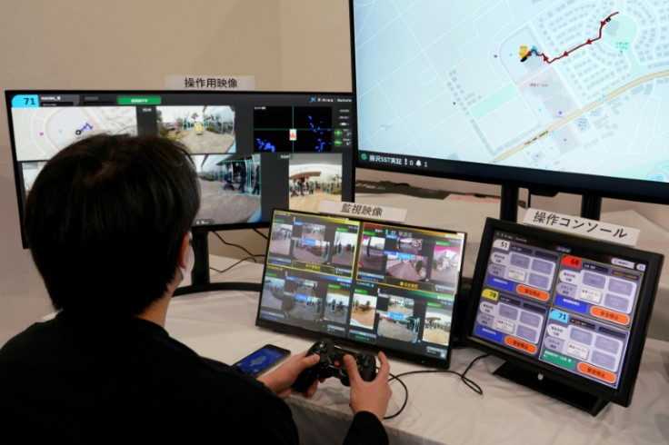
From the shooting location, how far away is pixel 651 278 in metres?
1.01

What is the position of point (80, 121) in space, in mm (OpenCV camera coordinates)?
(-640, -255, 1440)

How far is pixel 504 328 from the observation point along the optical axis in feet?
3.87

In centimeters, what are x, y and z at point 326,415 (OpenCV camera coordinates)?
(-1, 37, 108)

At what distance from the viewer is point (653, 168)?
1.15m

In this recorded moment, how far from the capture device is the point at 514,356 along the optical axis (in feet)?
3.79

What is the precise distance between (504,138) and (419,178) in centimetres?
129

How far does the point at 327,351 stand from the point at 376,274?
0.22m

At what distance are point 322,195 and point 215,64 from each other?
1.11m

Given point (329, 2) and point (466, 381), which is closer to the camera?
point (466, 381)

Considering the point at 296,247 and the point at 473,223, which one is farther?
the point at 473,223

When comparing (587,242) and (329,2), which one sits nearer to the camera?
(587,242)

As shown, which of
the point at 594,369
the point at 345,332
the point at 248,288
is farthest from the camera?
the point at 248,288

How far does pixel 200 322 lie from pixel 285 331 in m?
0.23

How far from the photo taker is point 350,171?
5.23ft

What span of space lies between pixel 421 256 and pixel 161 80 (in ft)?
4.49

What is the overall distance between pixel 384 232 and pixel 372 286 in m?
0.12

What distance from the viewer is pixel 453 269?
121 cm

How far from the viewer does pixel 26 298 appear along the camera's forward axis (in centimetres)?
186

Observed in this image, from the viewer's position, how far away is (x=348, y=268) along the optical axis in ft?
4.26

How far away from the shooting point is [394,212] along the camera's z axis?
1288 mm

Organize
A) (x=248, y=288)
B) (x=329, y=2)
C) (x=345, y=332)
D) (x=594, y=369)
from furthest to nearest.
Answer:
1. (x=329, y=2)
2. (x=248, y=288)
3. (x=345, y=332)
4. (x=594, y=369)

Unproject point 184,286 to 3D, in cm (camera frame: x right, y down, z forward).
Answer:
(-42, 18, 162)
